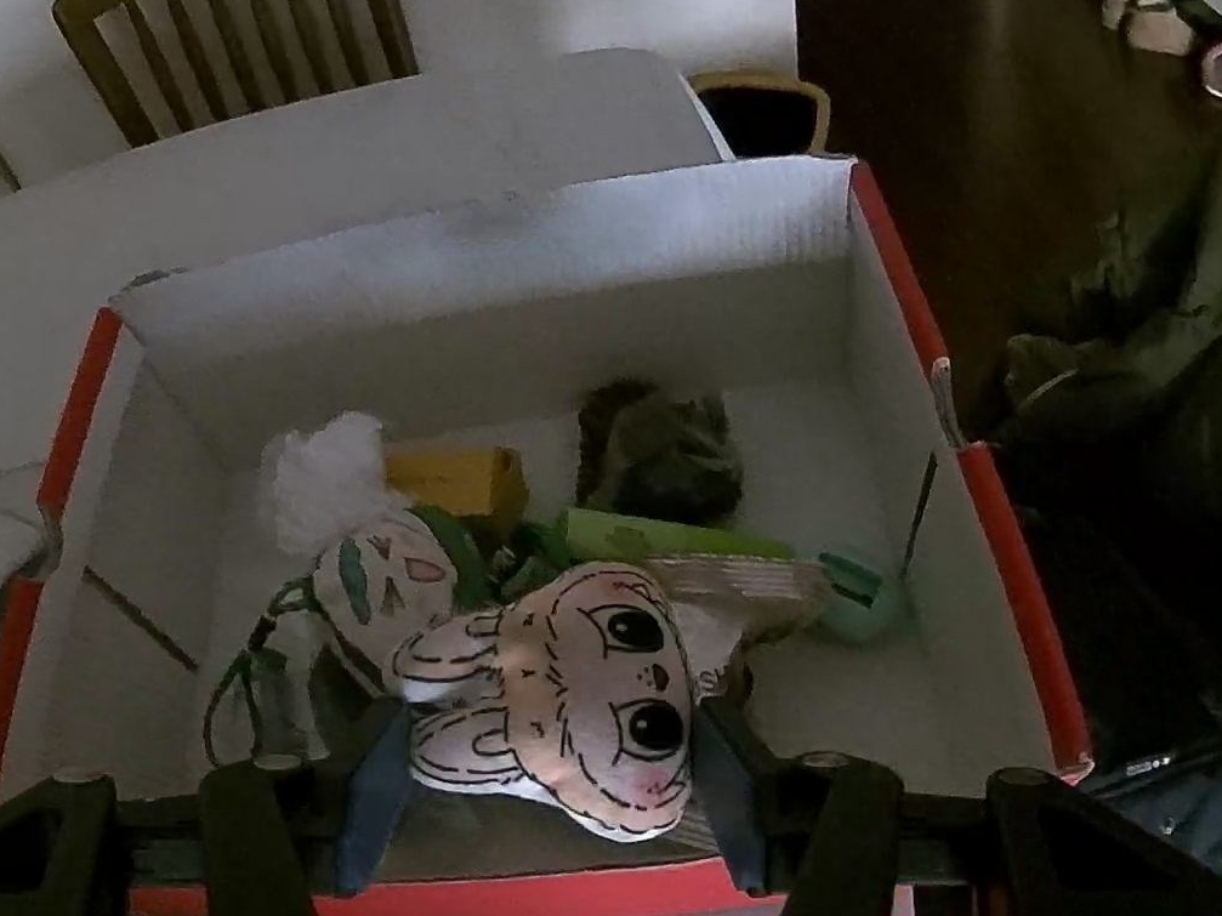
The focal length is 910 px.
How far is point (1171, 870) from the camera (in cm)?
6.2
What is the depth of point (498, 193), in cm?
46.4
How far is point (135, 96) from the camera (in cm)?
106.5
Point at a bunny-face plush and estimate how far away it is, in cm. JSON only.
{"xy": [562, 698], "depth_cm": 14.0}
